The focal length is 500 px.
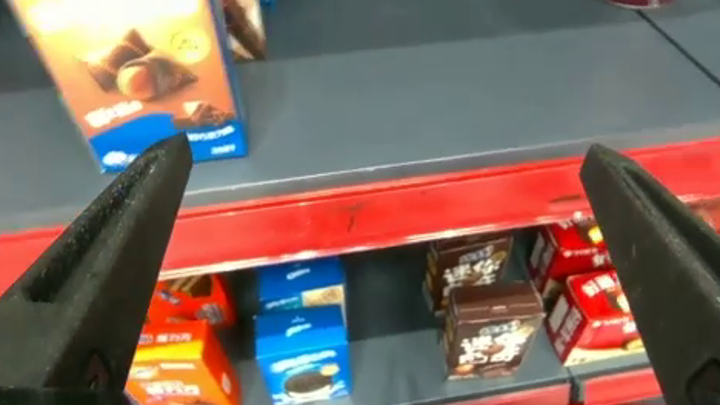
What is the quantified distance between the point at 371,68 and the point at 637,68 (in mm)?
179

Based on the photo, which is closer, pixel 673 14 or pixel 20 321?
pixel 20 321

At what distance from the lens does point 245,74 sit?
1.083 feet

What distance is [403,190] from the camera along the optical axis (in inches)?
10.73

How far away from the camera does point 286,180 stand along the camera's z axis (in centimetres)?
26.5

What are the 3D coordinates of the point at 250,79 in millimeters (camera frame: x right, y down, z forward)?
(-73, -81, 326)

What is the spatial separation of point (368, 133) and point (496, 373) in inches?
14.92

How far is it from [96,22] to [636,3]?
37.7 cm

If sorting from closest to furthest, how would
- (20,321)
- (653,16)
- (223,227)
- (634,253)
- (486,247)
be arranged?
(20,321) < (634,253) < (223,227) < (653,16) < (486,247)

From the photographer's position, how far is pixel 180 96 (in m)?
0.24

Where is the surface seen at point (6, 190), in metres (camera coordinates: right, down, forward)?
(-0.189, -0.007, 0.260)

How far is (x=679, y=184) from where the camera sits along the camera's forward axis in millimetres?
313

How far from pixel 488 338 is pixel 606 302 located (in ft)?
0.43

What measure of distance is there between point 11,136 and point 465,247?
411mm

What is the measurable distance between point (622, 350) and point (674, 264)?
567mm

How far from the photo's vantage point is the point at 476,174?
279mm

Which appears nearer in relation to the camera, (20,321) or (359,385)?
(20,321)

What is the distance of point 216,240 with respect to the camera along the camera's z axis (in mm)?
268

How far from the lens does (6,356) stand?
2.68 inches

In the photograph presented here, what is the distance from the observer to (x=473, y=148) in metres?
0.28

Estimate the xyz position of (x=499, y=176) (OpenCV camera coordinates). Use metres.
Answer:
(0.077, -0.015, 0.281)

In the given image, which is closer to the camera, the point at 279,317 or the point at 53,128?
the point at 53,128

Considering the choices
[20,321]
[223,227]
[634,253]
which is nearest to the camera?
[20,321]
